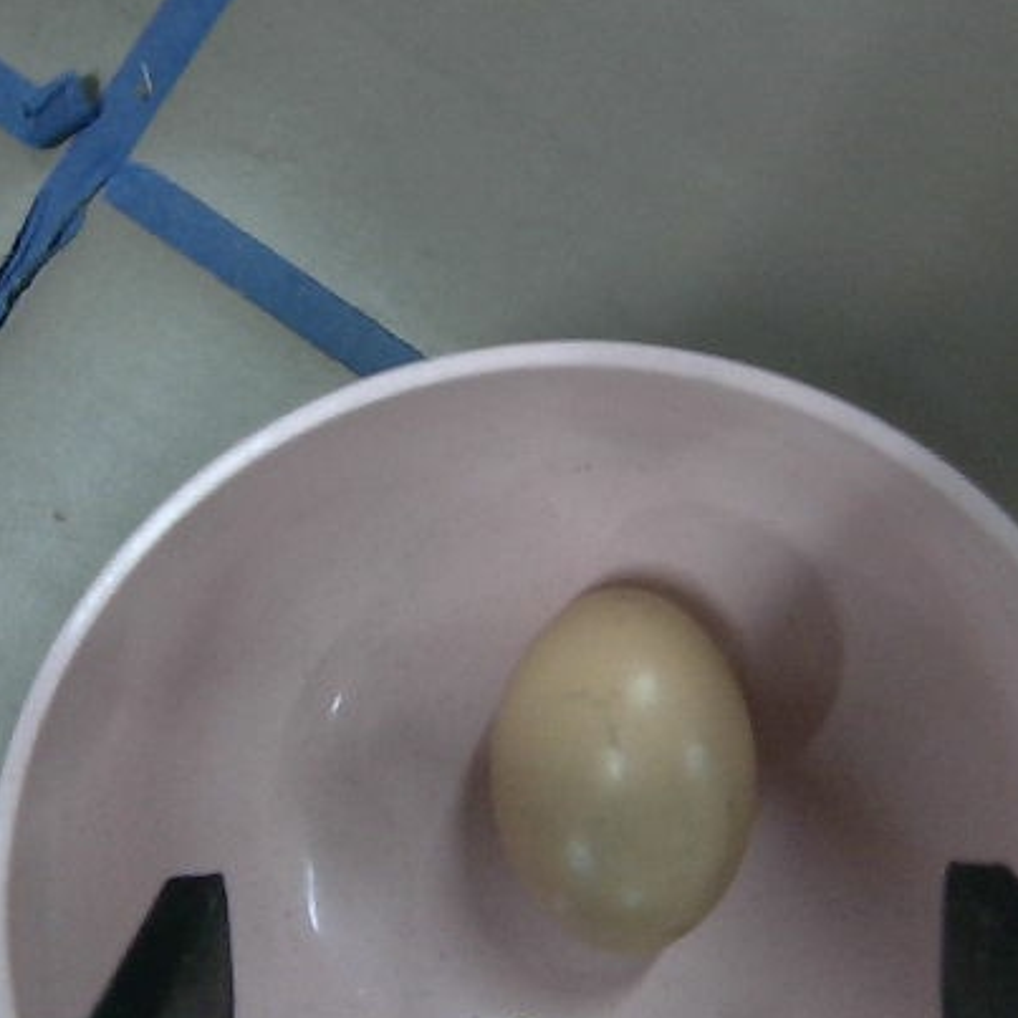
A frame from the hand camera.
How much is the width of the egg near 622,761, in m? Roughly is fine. 0.04 m
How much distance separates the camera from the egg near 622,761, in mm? 176 mm
